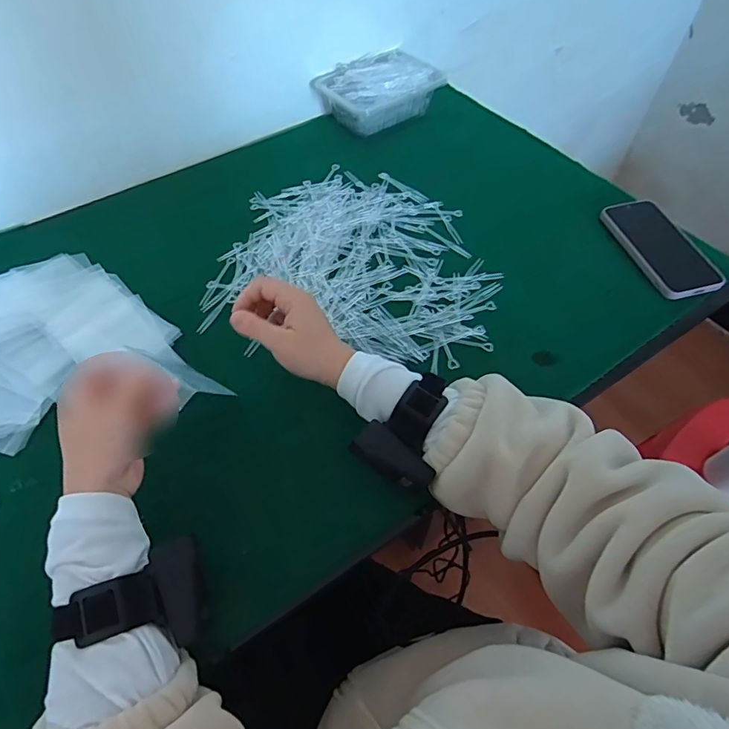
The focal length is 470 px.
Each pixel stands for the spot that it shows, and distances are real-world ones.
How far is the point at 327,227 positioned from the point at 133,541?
0.422m

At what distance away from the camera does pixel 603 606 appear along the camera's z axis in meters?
0.293

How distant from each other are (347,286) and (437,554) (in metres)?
0.316

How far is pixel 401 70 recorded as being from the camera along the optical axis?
28.16 inches

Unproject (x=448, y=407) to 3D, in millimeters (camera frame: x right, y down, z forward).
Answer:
(72, 37, 400)

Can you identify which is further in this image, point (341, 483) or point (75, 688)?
point (341, 483)

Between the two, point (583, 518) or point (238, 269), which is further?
point (238, 269)

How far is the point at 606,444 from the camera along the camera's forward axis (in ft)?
1.200

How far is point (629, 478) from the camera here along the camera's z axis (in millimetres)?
332

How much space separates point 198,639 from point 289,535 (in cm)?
12.6

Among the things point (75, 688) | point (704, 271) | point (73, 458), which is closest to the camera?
point (75, 688)

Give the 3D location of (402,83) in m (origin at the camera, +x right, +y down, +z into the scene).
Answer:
(0.057, -0.415, 0.704)

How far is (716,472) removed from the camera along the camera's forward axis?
697mm

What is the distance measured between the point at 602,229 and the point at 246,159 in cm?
58.0

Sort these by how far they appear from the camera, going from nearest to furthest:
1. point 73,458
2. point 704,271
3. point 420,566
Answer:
point 73,458
point 420,566
point 704,271

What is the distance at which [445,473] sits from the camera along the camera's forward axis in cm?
38.7

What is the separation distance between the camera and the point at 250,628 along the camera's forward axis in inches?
17.78

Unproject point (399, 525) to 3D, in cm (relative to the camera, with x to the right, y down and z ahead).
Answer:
(3.9, 17.9, 51.5)

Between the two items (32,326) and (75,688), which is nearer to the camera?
(75,688)

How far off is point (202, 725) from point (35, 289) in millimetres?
485

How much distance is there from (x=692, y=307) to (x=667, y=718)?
51.1cm

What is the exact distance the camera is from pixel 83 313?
526mm

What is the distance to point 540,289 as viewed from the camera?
671mm
